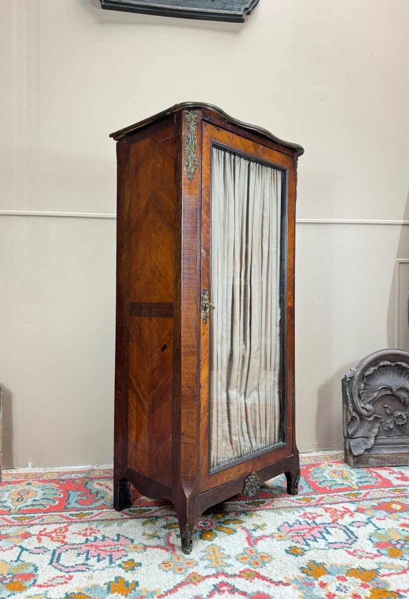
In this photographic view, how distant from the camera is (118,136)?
2.15 metres

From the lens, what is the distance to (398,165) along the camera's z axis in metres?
3.09

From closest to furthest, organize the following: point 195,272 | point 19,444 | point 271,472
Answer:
1. point 195,272
2. point 271,472
3. point 19,444

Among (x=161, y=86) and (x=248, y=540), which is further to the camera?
(x=161, y=86)

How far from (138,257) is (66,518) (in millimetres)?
1281

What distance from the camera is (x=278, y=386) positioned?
7.43ft

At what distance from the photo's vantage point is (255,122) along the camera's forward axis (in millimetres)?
2902

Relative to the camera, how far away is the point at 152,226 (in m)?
1.96

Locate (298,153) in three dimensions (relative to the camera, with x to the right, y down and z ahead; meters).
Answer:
(0.51, -0.79, 2.35)

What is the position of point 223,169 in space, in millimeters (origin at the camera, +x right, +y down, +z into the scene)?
(86, -584, 1953)

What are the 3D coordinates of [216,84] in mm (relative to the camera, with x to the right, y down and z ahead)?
(78, -1404, 2830)

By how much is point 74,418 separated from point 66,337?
504mm

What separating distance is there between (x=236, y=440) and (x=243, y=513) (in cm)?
39

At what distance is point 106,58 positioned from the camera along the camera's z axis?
8.86ft

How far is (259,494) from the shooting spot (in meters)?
2.33

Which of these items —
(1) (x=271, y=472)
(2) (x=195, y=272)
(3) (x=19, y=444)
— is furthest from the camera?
(3) (x=19, y=444)

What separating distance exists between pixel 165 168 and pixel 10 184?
125 cm

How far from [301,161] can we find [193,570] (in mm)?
2474

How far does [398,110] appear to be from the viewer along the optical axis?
3080 millimetres

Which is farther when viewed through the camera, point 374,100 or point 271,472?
point 374,100

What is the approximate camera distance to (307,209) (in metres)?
2.97

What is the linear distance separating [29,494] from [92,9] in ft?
9.40

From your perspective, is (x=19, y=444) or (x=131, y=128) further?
(x=19, y=444)
